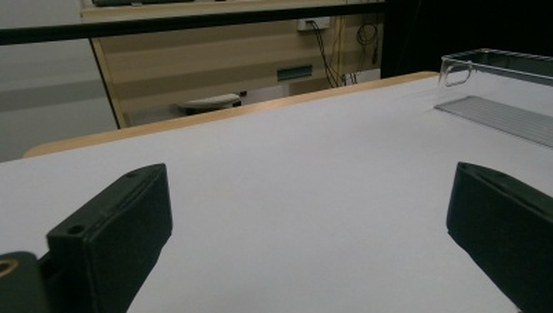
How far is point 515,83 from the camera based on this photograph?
0.34 metres

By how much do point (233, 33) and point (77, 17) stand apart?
0.61 meters

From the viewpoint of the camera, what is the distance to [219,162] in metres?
0.33

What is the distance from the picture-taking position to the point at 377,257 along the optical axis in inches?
8.01

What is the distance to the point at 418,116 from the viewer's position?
1.374 ft

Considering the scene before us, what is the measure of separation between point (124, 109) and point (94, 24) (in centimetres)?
50.6

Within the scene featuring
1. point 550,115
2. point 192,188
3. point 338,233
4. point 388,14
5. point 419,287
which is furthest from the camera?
point 388,14

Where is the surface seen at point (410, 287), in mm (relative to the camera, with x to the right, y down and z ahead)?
(82, 80, 182)

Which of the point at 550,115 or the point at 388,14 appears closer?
the point at 550,115

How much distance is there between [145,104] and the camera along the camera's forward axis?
4.536 ft

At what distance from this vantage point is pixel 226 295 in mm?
183

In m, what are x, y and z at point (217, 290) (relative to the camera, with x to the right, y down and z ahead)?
(-0.037, 0.084, 0.186)

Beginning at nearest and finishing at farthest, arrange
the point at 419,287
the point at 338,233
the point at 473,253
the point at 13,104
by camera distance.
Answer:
the point at 473,253 → the point at 419,287 → the point at 338,233 → the point at 13,104

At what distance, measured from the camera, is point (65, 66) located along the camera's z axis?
1.17 meters

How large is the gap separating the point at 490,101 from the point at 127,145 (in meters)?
0.46

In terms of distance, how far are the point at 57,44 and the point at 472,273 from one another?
4.685 feet

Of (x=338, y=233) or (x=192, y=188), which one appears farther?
(x=192, y=188)

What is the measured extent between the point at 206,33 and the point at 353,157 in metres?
1.23

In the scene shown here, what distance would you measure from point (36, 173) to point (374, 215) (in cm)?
35.1

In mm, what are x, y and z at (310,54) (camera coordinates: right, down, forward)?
(184, -548, 1608)

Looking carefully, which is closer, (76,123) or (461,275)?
(461,275)

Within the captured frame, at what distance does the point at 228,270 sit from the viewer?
0.20 meters

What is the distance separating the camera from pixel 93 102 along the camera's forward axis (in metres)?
1.26
